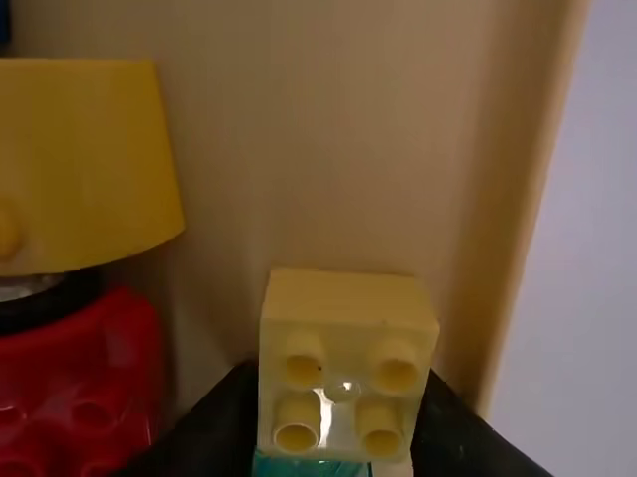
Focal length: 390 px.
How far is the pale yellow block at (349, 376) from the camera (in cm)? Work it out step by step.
Real size ≈ 3.2 cm
Endpoints: (259, 371), (426, 381)
Apparent size = √((426 − 259)² + (381 − 371)²) = 167 px
Distance = focal length × real size ÷ apparent size = 390 × 3.2 ÷ 167 = 7.5 cm
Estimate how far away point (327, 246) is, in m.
0.083
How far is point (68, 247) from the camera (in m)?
0.061
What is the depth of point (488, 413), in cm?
10.3
